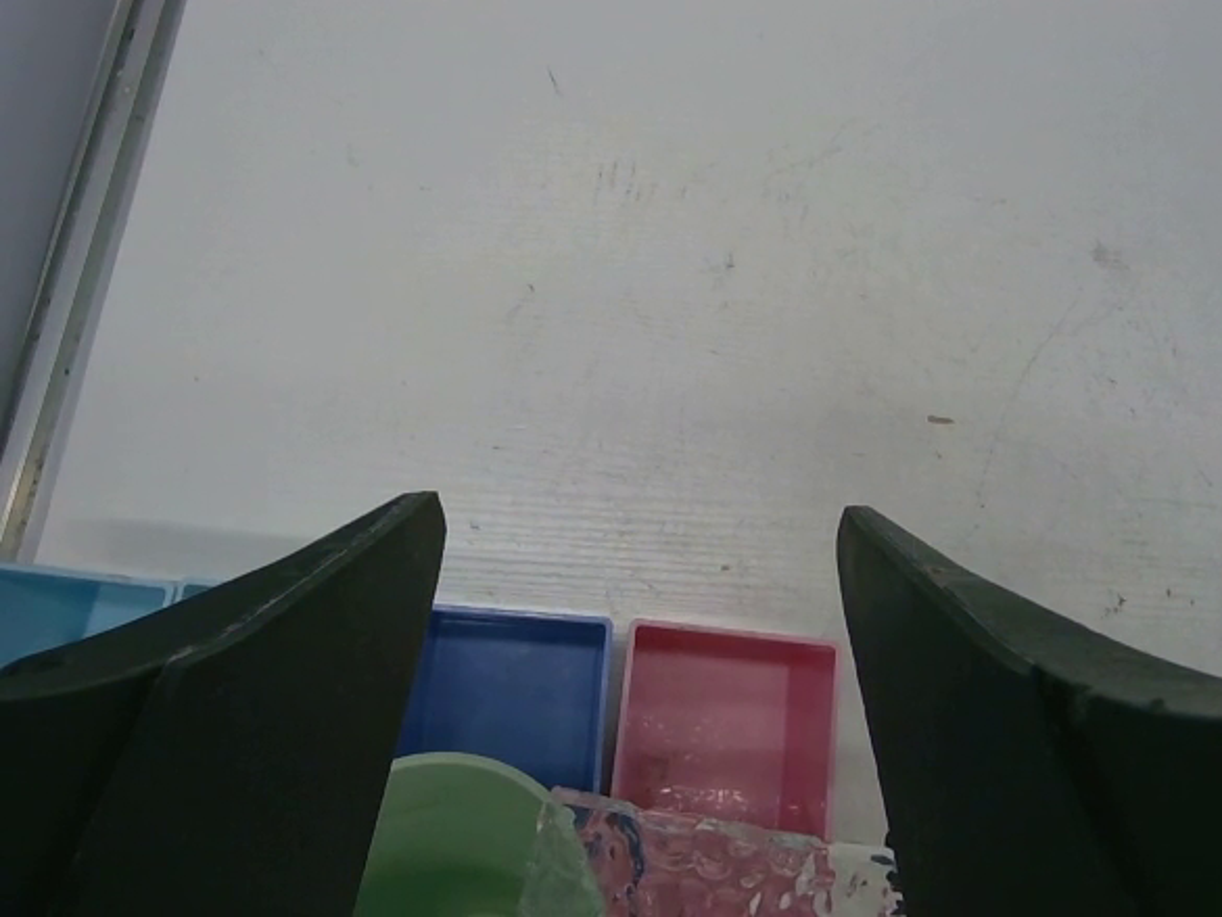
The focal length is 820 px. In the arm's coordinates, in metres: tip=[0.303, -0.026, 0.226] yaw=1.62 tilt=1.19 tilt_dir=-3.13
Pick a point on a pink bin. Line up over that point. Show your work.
Pink bin: pixel (725, 727)
Going straight down, the gripper lands at: (618, 613)
Gap right in the picture ≈ 0.046 m
Gap up in the picture ≈ -0.045 m
Picture right, in the arm's axes = (cos(yaw), sin(yaw)) = (cos(1.62), sin(1.62)) = (-0.049, 0.999)
Picture up, in the arm's axes = (-sin(yaw), cos(yaw)) = (-0.999, -0.049)
Move = gap right × picture right + gap up × picture up = 0.046 × (-0.049, 0.999) + (-0.045) × (-0.999, -0.049) = (0.043, 0.048) m
Target = tip + move = (0.303, -0.026) + (0.043, 0.048) = (0.346, 0.022) m
Length of the move = √(0.043² + 0.048²) = 0.064 m
Already lined up (within 0.02 m)? 0.064 ≥ 0.02, so no
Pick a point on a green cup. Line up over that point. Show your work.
Green cup: pixel (456, 821)
Going straight down, the gripper lands at: (618, 613)
Gap right in the picture ≈ -0.043 m
Gap up in the picture ≈ -0.065 m
Picture right, in the arm's axes = (cos(yaw), sin(yaw)) = (cos(1.62), sin(1.62)) = (-0.049, 0.999)
Picture up, in the arm's axes = (-sin(yaw), cos(yaw)) = (-0.999, -0.049)
Move = gap right × picture right + gap up × picture up = -0.043 × (-0.049, 0.999) + (-0.065) × (-0.999, -0.049) = (0.067, -0.040) m
Target = tip + move = (0.303, -0.026) + (0.067, -0.040) = (0.370, -0.066) m
Length of the move = √(0.067² + (-0.040)²) = 0.078 m
Already lined up (within 0.02 m)? 0.078 ≥ 0.02, so no
